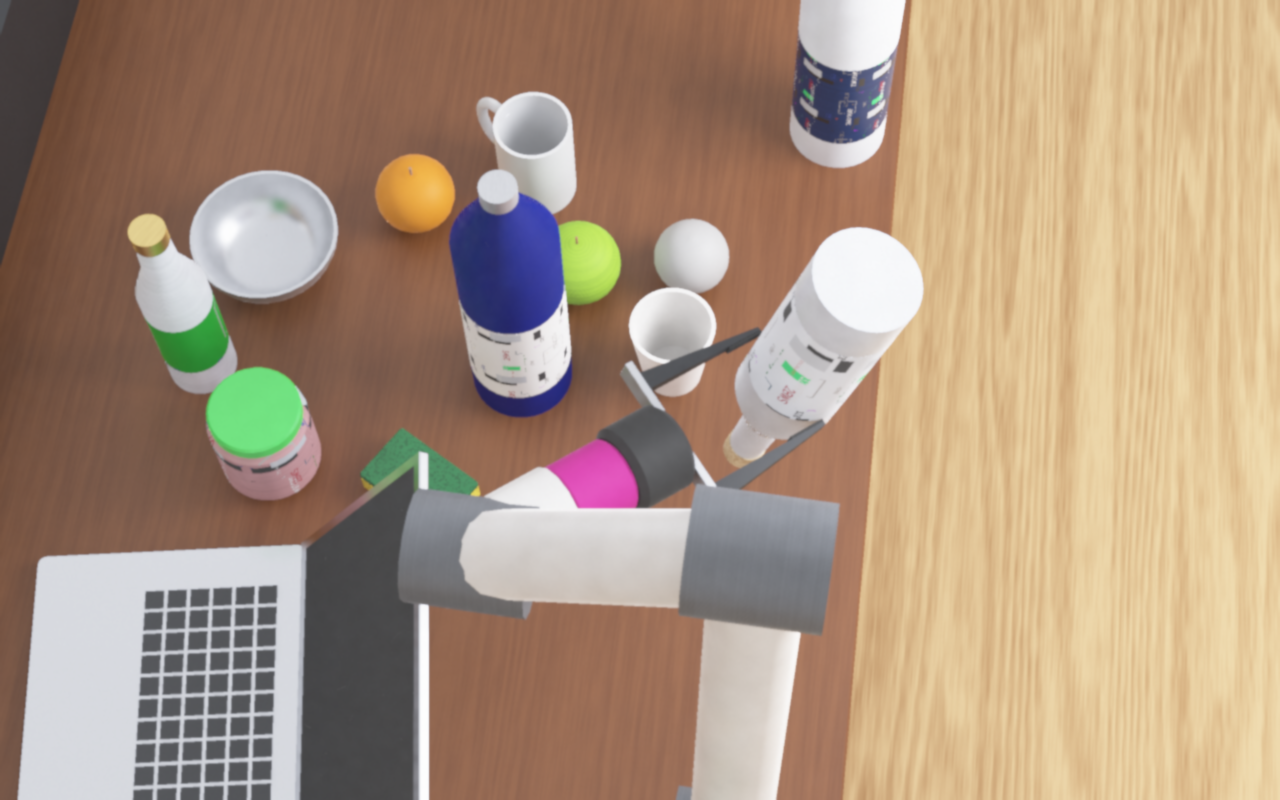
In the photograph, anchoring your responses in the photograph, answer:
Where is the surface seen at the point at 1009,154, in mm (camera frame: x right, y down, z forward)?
(492, -327, 2864)

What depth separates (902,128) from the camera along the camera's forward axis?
288.5 centimetres

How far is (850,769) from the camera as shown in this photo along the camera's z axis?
2.494m

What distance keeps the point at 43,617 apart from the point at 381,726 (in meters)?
0.356

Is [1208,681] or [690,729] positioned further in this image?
[1208,681]

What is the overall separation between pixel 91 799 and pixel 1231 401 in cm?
156.1

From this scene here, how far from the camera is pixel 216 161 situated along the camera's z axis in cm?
201.3

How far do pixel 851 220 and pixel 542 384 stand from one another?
343 mm

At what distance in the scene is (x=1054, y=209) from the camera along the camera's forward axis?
2826mm

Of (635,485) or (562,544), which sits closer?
(562,544)

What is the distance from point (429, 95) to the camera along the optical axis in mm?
2043

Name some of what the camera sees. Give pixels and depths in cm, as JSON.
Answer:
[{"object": "cup", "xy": [671, 333], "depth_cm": 190.0}, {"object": "mug", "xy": [531, 136], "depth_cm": 198.2}]

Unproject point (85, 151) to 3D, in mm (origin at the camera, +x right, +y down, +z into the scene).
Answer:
(-521, -233, 2020)

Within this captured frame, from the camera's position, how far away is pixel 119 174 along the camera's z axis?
200.8 centimetres

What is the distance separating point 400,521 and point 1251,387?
4.625 feet

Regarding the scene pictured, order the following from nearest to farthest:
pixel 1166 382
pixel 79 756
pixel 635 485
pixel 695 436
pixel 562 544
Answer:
pixel 562 544 → pixel 635 485 → pixel 79 756 → pixel 695 436 → pixel 1166 382

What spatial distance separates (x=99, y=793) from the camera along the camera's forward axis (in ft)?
5.686

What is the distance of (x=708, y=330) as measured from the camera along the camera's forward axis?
1.851 metres
